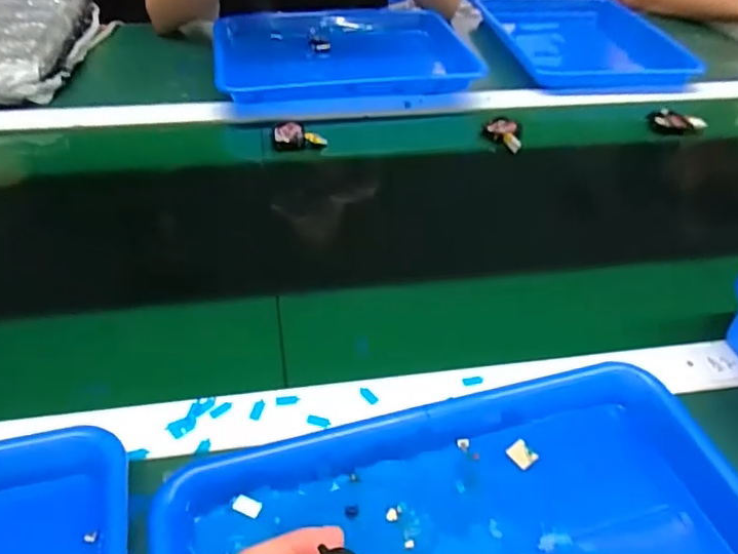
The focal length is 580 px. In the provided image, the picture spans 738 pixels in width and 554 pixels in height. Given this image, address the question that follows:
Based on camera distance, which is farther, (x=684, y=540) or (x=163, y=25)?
(x=163, y=25)

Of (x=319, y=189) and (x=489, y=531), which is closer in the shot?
(x=489, y=531)

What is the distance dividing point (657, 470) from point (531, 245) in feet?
2.427

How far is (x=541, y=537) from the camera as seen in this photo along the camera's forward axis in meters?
0.340

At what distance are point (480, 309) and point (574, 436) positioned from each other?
691 millimetres

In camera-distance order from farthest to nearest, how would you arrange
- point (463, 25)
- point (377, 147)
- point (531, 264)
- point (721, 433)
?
point (531, 264), point (463, 25), point (377, 147), point (721, 433)

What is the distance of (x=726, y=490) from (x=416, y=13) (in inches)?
28.74

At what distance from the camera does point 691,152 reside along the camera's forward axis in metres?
1.230

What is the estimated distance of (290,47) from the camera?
780 mm

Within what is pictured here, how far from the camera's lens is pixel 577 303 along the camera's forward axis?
0.999 metres

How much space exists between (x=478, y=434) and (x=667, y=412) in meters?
0.121

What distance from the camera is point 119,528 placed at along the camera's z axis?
0.303 metres

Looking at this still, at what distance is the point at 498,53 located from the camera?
927 millimetres

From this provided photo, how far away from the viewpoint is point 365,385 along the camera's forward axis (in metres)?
0.413

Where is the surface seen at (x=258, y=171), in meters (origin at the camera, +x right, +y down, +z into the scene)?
(-0.185, -0.175, 0.968)

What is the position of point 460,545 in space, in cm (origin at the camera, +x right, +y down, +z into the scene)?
(5.2, 15.3, 33.1)

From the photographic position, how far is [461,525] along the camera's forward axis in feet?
1.113

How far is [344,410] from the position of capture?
0.395 metres

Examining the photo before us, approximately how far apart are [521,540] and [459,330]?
0.742 metres

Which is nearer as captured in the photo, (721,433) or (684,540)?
(684,540)

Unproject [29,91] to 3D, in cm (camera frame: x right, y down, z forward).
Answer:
(-39.1, -21.3, 66.5)

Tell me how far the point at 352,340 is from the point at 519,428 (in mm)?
695

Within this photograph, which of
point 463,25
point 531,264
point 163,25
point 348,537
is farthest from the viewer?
point 531,264
